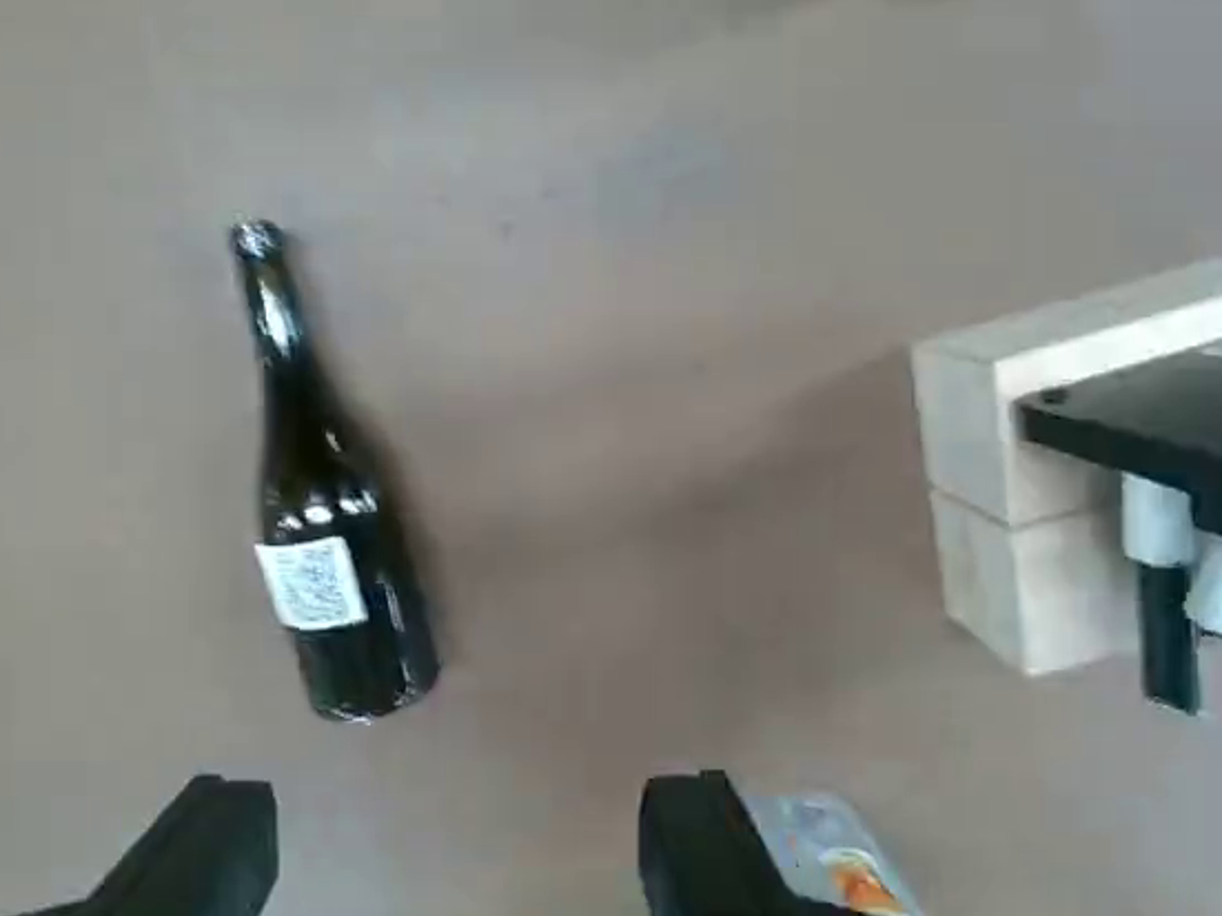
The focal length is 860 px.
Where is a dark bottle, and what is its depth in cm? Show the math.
Pixel: (353, 648)
Edges: (231, 230), (386, 716)
Apparent size = √((386 - 231)² + (716 - 230)²) = 510 px
Real size ≈ 29.7 cm
Distance = focal length · real size / apparent size = 860 · 29.7 / 510 = 50.1 cm
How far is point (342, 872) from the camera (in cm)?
64.7
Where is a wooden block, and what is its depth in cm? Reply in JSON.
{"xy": [1074, 524], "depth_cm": 48.8}
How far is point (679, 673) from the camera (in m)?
0.613
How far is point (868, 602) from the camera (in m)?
0.604
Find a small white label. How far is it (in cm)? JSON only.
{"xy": [313, 584], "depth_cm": 49.0}
